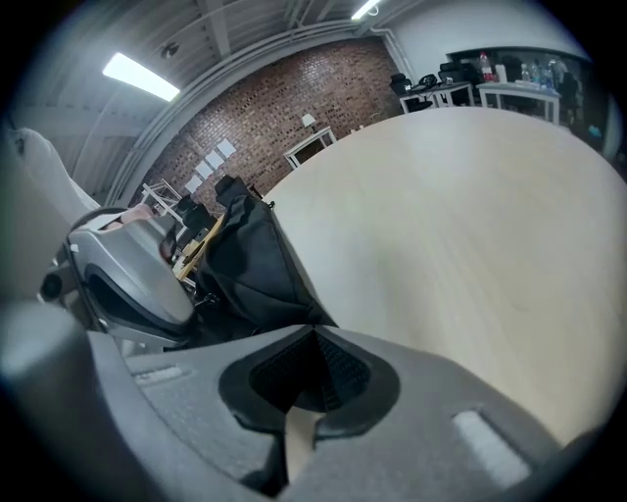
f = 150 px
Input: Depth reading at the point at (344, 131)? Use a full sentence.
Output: Relative to the camera, the point at (344, 131) sits at a depth of 2.51 m.
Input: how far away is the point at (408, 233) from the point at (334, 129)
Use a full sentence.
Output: The distance of the point at (334, 129) from the point at (408, 233) is about 3.34 m.
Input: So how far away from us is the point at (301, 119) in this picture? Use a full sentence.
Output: The camera's distance to the point at (301, 119) comes out to 2.15 m.
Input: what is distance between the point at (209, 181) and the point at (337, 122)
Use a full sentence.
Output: The vector from the point at (209, 181) to the point at (337, 122) has a length of 2.72 m.
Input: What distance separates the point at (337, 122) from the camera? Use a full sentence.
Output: Seen from the camera, the point at (337, 122) lies at a depth of 2.36 m.
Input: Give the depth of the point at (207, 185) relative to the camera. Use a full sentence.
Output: Seen from the camera, the point at (207, 185) lies at a depth of 2.21 m.
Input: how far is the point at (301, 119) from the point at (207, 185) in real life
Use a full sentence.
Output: distance from the point at (207, 185) to the point at (301, 119) is roughly 2.12 m
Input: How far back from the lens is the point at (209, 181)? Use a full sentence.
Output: From the look of it, the point at (209, 181) is 2.19 m from the camera.
